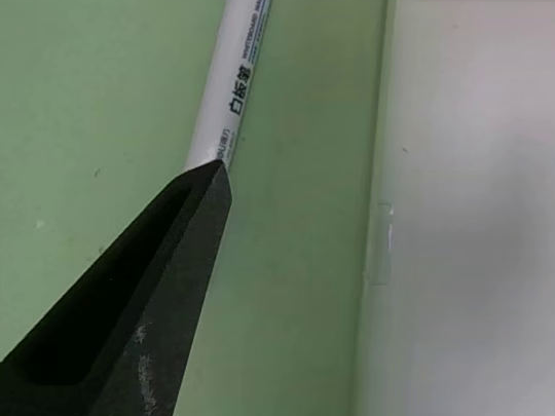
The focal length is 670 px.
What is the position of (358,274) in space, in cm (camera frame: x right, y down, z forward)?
(3.1, 2.5, 25.2)

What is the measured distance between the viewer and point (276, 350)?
254mm

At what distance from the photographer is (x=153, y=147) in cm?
29.0

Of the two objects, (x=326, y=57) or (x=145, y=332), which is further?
(x=326, y=57)

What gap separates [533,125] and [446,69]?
4.2 centimetres

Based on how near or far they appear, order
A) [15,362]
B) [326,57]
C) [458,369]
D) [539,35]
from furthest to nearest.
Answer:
[326,57], [539,35], [458,369], [15,362]

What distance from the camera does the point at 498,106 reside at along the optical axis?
253 mm

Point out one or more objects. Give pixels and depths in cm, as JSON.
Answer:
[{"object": "marker", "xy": [236, 54], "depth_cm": 26.9}]

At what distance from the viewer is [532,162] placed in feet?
0.800

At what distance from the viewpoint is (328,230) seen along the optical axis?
26.0 cm

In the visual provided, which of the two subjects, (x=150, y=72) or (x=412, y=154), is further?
(x=150, y=72)

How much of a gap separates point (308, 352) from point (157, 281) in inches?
6.30

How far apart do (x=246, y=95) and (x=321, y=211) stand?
0.183 feet

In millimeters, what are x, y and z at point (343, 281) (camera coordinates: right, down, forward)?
(25, 28, 253)

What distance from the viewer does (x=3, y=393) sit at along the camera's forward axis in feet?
0.274

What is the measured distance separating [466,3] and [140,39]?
0.139 meters

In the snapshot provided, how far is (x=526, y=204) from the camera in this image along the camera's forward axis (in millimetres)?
240

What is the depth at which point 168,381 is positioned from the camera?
10.3cm
